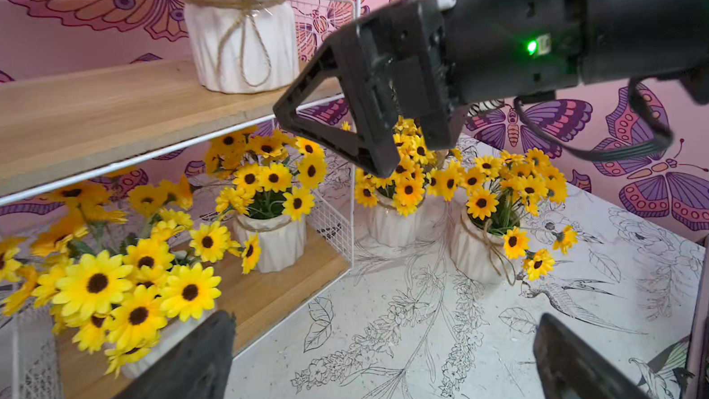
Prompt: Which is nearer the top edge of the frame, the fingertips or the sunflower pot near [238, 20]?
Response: The sunflower pot near [238, 20].

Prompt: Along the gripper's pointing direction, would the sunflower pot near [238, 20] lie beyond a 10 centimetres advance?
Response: Yes.

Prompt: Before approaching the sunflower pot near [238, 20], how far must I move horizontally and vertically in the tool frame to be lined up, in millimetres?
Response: 111 millimetres left / 72 millimetres up.

